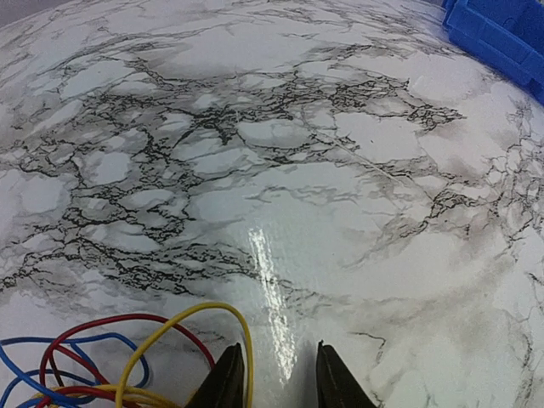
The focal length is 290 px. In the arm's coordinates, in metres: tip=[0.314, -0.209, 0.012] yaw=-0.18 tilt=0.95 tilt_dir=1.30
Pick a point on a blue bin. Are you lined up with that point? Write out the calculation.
Blue bin: pixel (482, 37)
Spot straight below the gripper: (277, 359)
Offset right in the image: about 0.247 m
Offset up in the image: about 0.298 m
Image right, in the arm's axes = (cos(yaw), sin(yaw)) = (cos(-0.18), sin(-0.18)) = (0.984, -0.179)
Image up, in the arm's axes = (-sin(yaw), cos(yaw)) = (0.179, 0.984)
Move = offset right * image right + offset up * image up = 0.247 * (0.984, -0.179) + 0.298 * (0.179, 0.984) = (0.296, 0.249) m
Target = tip + move = (0.314, -0.209) + (0.296, 0.249) = (0.610, 0.040) m
Length of the move = sqrt(0.296^2 + 0.249^2) = 0.387 m
Lined up (within 0.02 m)? 0.387 >= 0.02, so no
